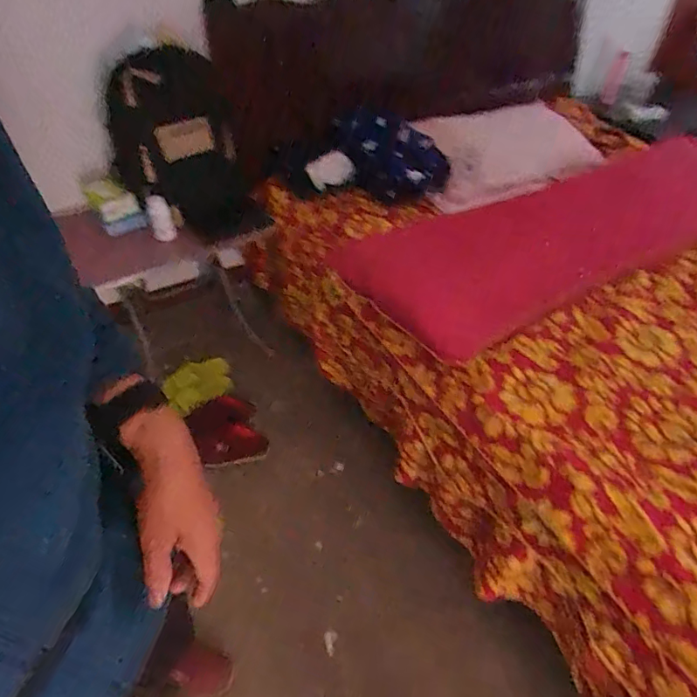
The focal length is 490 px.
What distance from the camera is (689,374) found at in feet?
3.431

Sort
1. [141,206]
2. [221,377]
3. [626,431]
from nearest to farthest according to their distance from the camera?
[626,431]
[141,206]
[221,377]

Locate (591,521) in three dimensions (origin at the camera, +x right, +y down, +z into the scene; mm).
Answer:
(390, 278, 789)

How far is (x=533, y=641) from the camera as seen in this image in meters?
1.072

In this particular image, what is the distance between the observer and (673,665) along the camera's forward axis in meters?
0.699

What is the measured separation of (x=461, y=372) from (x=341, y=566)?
0.634 meters

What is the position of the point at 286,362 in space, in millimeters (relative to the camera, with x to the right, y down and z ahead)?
(-206, 47, 1619)

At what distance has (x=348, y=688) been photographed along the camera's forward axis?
3.652 ft

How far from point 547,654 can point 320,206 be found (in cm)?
122.3

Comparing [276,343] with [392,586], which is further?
[276,343]

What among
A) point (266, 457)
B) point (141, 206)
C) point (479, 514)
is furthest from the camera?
point (266, 457)

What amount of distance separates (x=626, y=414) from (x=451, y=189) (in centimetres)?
94.1

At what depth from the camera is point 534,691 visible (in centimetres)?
102.0

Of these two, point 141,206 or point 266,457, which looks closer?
point 141,206

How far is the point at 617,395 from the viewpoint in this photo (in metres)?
1.014

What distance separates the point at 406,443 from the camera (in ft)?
3.845

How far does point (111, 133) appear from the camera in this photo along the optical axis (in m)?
1.207

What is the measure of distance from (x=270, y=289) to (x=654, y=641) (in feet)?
4.145

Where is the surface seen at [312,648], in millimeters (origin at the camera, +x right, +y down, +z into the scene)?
(-86, 710, 1163)

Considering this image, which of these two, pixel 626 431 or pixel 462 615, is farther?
pixel 462 615

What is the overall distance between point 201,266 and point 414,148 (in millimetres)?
800

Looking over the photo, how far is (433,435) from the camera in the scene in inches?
42.54

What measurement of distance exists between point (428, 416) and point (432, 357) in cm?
13.6
